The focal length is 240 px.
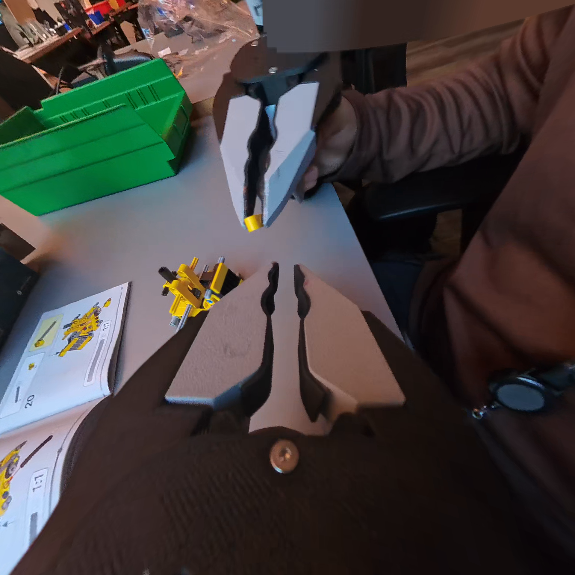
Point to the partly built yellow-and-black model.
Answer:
(199,289)

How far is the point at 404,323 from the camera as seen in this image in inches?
12.44

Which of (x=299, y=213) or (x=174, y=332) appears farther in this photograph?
(x=299, y=213)

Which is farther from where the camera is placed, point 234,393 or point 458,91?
point 458,91

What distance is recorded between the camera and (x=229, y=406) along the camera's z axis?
0.066m

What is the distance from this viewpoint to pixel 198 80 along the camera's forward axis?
0.555 m

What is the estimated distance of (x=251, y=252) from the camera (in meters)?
0.249

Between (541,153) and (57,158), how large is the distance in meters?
0.527

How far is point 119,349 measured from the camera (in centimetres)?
21.7

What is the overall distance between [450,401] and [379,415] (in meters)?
0.020

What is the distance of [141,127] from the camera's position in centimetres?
31.6

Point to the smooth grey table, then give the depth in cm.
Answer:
(155,233), 30.6 cm

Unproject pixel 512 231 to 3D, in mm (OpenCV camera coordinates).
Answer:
(171, -42, 183)

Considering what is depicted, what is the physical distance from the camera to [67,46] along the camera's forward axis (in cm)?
261.9

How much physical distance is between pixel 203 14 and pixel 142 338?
2.211 ft

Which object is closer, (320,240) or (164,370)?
(164,370)

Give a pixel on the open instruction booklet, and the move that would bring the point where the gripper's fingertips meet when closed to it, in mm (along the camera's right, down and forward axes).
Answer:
(71, 348), offset (-201, 72, 73)

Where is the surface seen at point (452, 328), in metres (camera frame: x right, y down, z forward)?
(0.151, 0.038, 0.221)

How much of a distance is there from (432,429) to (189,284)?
0.641 ft

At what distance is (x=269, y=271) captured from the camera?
0.120 m
